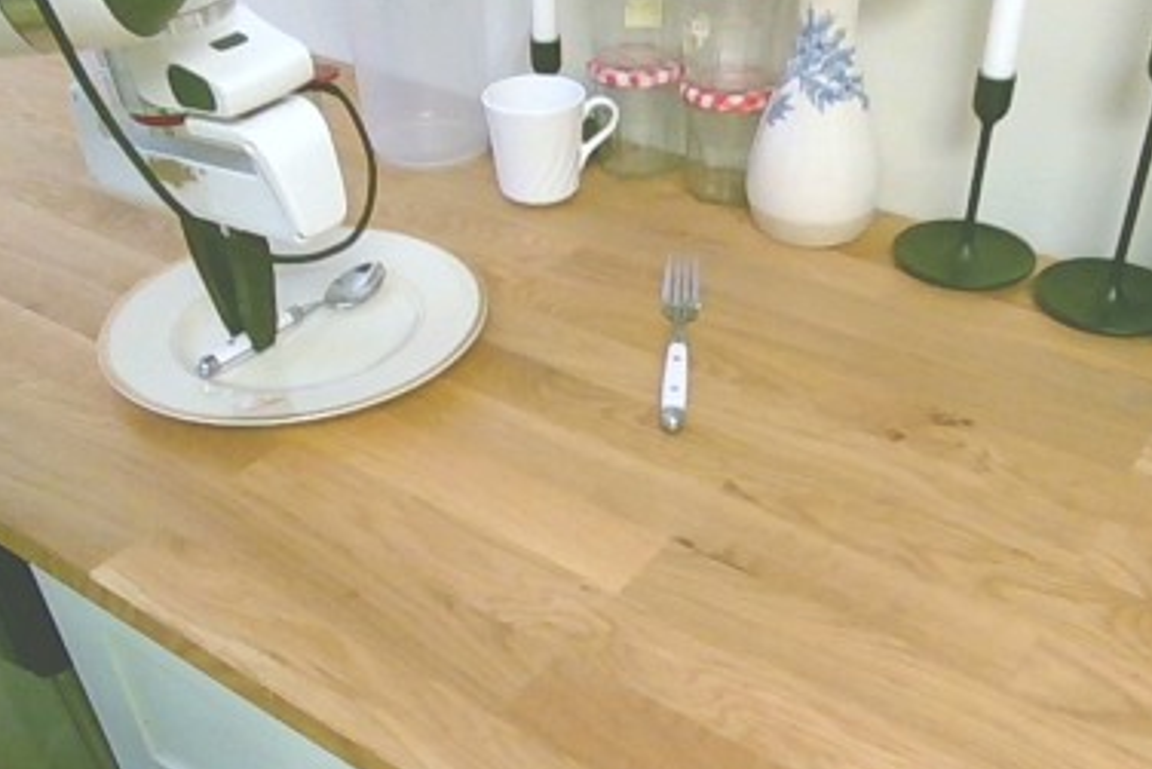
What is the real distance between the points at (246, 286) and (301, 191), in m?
0.113
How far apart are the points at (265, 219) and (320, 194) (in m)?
0.037
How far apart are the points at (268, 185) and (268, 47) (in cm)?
7.4
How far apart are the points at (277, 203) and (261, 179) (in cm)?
1.5
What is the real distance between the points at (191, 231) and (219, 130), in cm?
12.0
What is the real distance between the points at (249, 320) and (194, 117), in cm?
15.0
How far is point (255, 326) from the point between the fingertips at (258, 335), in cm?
2.1
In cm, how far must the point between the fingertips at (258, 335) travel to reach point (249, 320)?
2.8
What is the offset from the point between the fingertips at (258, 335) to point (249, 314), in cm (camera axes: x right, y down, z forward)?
0.4, -1.0, -3.0
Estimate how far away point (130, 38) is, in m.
0.562
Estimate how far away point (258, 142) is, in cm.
63.8
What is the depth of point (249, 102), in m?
0.631
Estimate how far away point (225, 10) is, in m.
0.655
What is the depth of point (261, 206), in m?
0.677
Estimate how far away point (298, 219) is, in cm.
66.5
